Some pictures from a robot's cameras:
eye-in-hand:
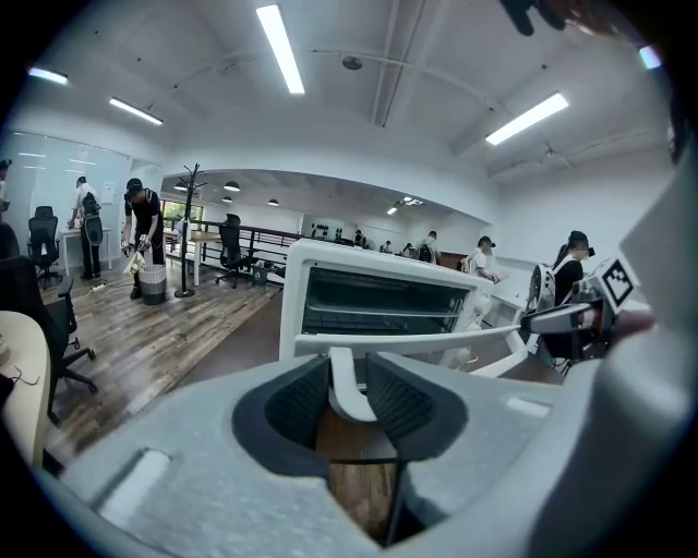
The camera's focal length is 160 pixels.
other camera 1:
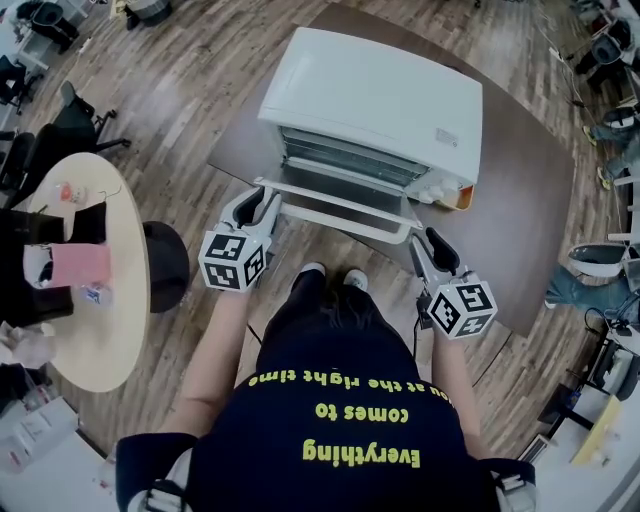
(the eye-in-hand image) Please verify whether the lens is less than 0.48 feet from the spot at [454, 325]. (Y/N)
N.
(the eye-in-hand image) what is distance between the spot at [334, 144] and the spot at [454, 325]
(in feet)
Roughly 11.0 feet.
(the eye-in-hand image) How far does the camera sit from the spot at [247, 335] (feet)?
Roughly 1.3 feet.
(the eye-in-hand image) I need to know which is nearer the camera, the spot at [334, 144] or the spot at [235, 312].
The spot at [235, 312].
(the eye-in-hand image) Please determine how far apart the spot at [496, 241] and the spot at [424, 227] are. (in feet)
Roughly 6.8 feet.
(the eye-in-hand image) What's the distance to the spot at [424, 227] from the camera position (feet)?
Roughly 14.6 feet.
